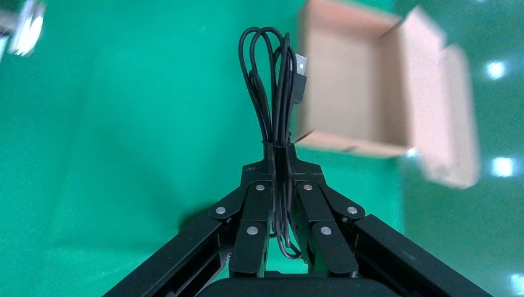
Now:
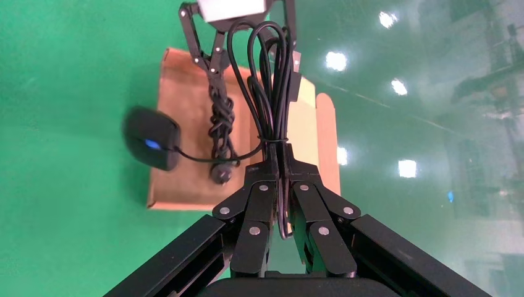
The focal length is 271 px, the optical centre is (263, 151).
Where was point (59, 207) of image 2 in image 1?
[222, 135]
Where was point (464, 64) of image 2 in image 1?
out of view
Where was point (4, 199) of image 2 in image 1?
[185, 124]
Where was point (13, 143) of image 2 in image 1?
[188, 78]
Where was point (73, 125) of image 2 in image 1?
[228, 65]
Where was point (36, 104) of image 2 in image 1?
[201, 47]
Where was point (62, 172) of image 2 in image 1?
[223, 106]
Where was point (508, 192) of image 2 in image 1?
out of view
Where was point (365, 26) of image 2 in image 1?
out of view
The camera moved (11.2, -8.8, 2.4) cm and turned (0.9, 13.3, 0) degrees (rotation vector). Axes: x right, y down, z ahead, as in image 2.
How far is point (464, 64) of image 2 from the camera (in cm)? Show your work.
Same point in image 1: out of view, so can't triangulate
Depth ≈ 115.5 cm
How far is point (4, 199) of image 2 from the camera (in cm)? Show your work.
Same point in image 1: (185, 124)
Lens distortion: small
Corrected for the turn = (185, 124) rotated by (-0.9, -13.3, 0) degrees = (111, 126)
Parallax in x = 111 - 4 = 107 px
Pixels from centre = 111 - 263 = -152 px
Depth = (focal length * move right - pixels from centre * move ahead) / parallax = (271 * 11.2 - (-152) * 2.4) / 107 = (3035.2 - (-364.8)) / 107 = 3400 / 107 = 31.8 cm
